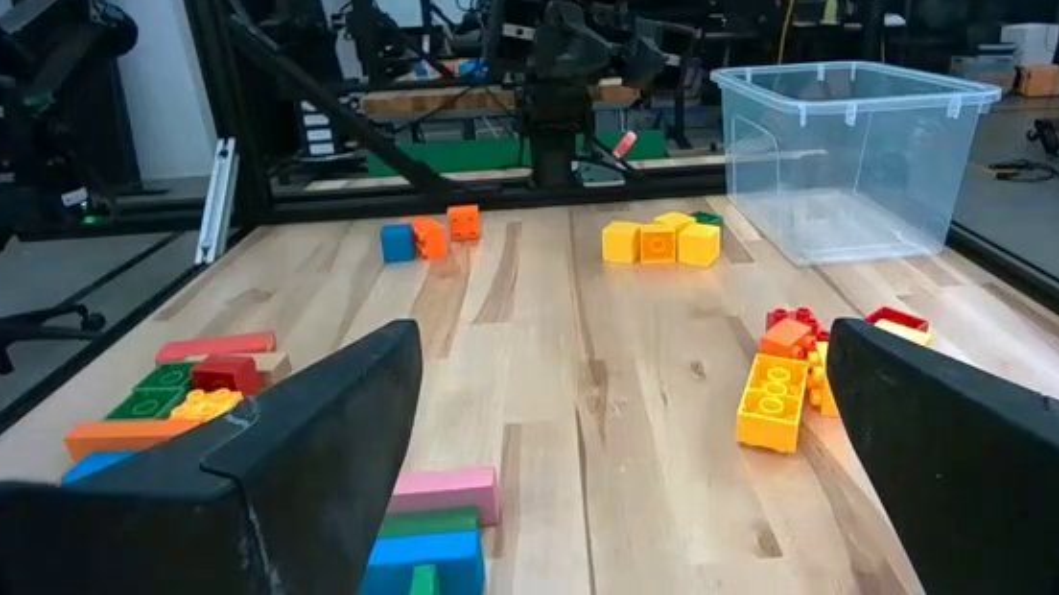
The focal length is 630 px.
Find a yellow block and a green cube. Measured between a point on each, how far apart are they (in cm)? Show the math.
Yellow block: at (674, 219), depth ≈ 60.9 cm
Green cube: at (150, 404), depth ≈ 37.5 cm
Gap across the image ≈ 37.3 cm
Depth gap = 60.9 - 37.5 = 23.4 cm
Total distance = √(gap across the image² + depth gap²) = √(37.3² + 23.4²) = 44.0 cm
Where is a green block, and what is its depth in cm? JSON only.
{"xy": [457, 519], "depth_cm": 28.9}
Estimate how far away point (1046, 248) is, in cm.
267.9
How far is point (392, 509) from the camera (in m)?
0.294
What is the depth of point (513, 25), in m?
0.517
